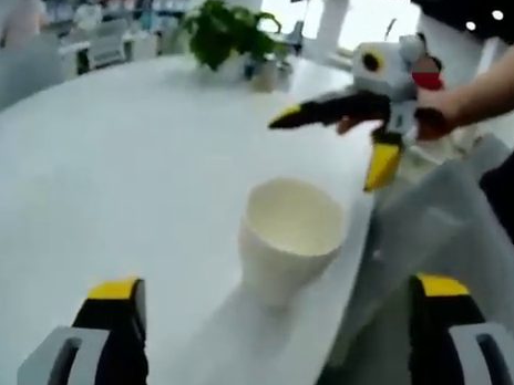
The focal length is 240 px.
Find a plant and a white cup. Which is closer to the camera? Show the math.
Plant: at (223, 30), depth ≈ 58.4 cm
White cup: at (293, 228), depth ≈ 16.1 cm
Comparison: 16.1 < 58.4
Closer to the camera: white cup
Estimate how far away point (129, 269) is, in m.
0.206
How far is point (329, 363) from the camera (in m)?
0.175
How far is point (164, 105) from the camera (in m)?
0.542
